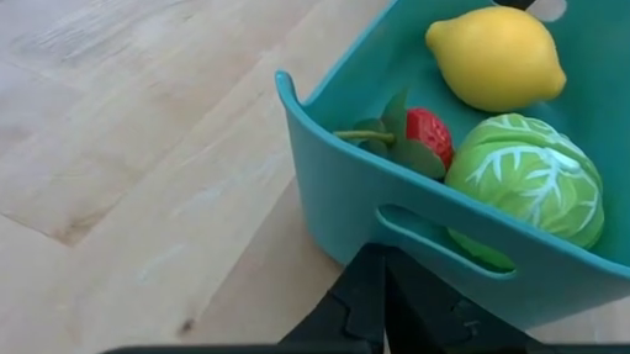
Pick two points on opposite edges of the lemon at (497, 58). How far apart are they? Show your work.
Physical span ≈ 4.6 cm
Endpoints: (443, 75), (553, 42)
Span in the image = √((553 − 443)² + (75 − 42)²) = 115 px
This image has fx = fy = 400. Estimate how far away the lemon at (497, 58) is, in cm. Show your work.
Depth = focal length × physical span / span in the image = 400 × 4.6 / 115 = 16.0 cm
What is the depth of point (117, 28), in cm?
20.1
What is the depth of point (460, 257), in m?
0.093
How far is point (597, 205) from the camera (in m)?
0.121
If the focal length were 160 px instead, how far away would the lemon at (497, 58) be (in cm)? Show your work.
Depth = focal length × physical span / span in the image = 160 × 4.6 / 115 = 6.4 cm
